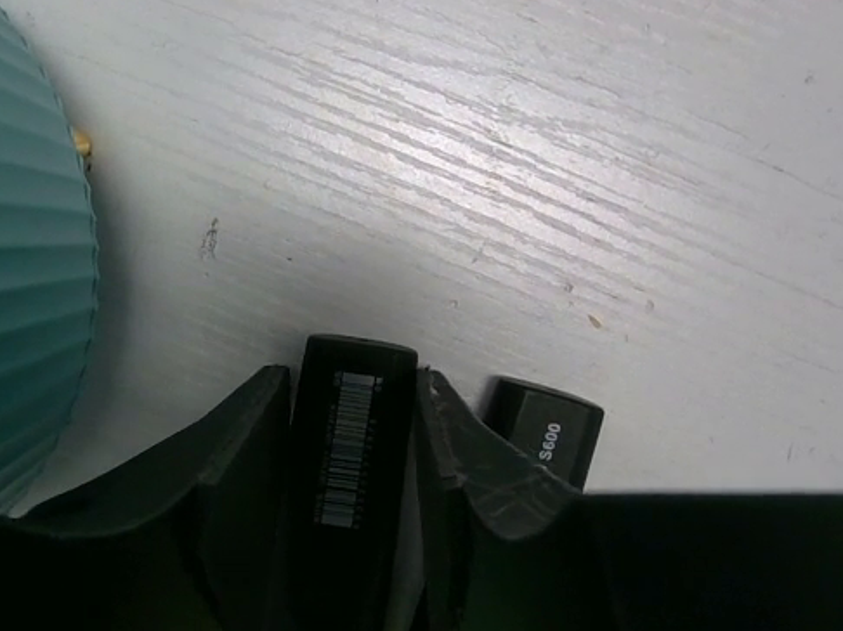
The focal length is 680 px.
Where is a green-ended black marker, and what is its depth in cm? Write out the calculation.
Location: (356, 394)
Endpoints: (281, 523), (394, 541)
Size in pixels = √((394 − 281)² + (541 − 523)²) = 114 px
True size ≈ 2.4 cm
Depth = focal length × true size ÷ size in pixels = 680 × 2.4 ÷ 114 = 14.3 cm
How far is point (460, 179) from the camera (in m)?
0.147
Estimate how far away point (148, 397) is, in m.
0.151
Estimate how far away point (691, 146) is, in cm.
14.6
